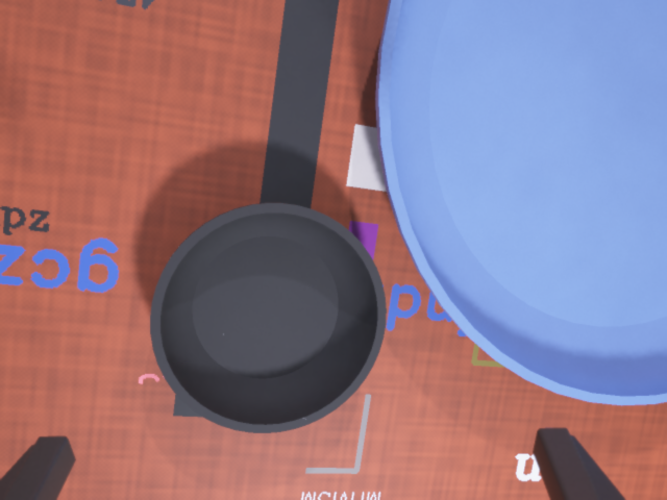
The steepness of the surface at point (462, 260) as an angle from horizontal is 22°.
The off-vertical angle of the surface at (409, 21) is 56°.
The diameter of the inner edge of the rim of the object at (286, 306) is 8.0 centimetres.
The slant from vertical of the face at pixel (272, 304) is 90°.
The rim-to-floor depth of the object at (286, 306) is 1.9 centimetres.
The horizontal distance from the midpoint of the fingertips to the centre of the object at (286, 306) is 0.7 centimetres.
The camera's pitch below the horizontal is 74°.
